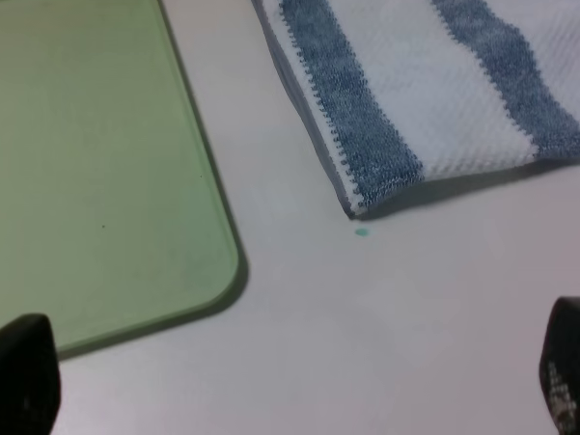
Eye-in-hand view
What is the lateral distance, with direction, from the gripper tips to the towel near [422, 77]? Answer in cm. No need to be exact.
12 centimeters right or so.
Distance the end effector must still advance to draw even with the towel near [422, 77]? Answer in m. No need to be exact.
Something like 0.38 meters.
